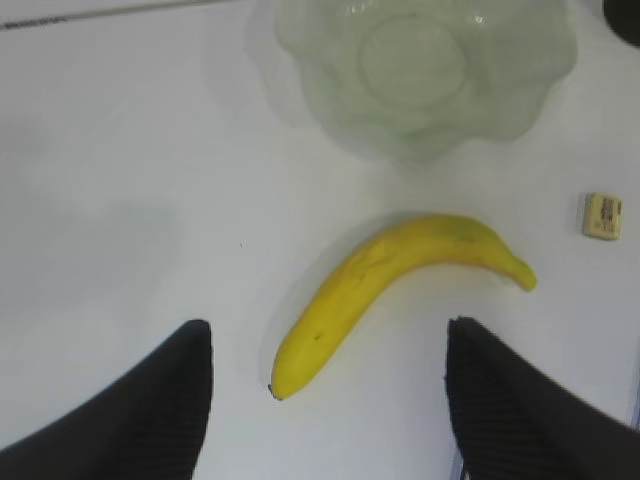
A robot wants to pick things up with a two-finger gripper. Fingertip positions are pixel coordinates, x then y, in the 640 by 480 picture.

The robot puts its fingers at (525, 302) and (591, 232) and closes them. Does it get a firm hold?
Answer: No

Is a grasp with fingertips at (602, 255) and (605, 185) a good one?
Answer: Yes

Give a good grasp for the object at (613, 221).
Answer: [[569, 211], [629, 226]]

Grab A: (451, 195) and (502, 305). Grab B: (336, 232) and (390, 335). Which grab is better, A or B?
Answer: B

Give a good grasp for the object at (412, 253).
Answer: [[359, 232], [393, 309]]

